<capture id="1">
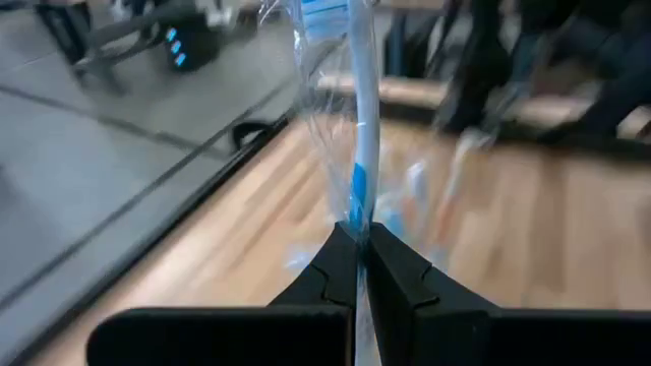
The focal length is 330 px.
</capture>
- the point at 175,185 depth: 2.08 meters
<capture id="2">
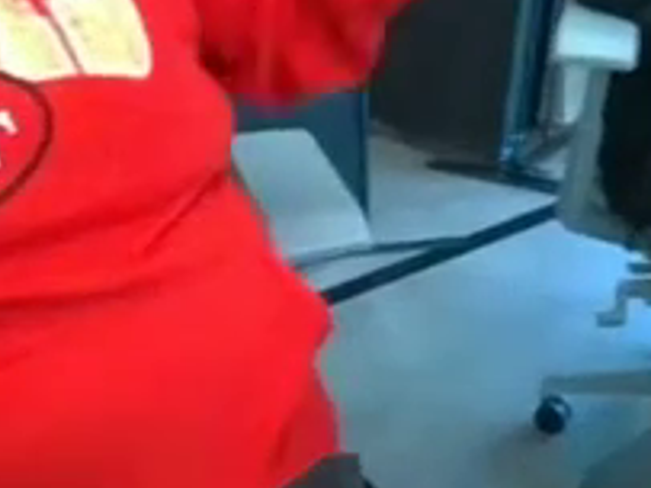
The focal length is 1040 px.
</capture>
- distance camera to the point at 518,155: 2.78 meters
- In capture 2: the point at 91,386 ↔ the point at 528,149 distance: 2.44 meters
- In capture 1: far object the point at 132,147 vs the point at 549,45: the point at 132,147
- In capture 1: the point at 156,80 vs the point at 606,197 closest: the point at 606,197
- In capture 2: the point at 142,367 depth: 0.47 meters
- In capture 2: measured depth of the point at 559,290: 2.20 meters
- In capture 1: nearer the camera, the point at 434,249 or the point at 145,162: the point at 434,249
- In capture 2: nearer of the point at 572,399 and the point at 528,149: the point at 572,399
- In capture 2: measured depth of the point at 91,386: 0.46 meters
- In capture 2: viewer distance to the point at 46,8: 0.47 meters
